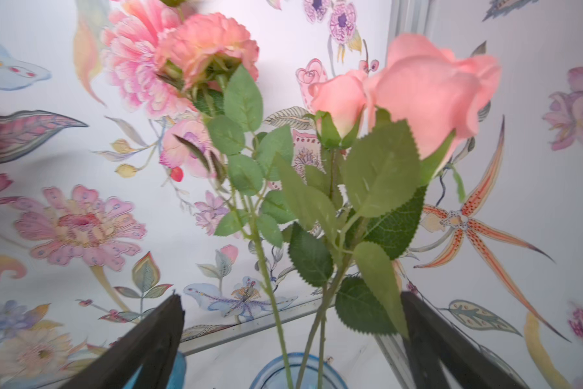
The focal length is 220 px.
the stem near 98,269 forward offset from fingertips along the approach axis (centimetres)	19
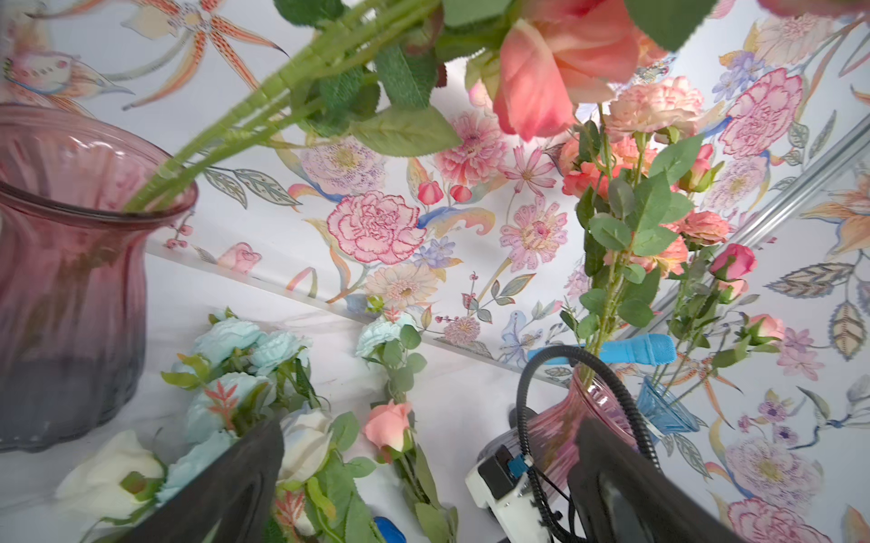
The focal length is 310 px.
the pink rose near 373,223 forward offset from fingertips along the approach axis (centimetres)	41
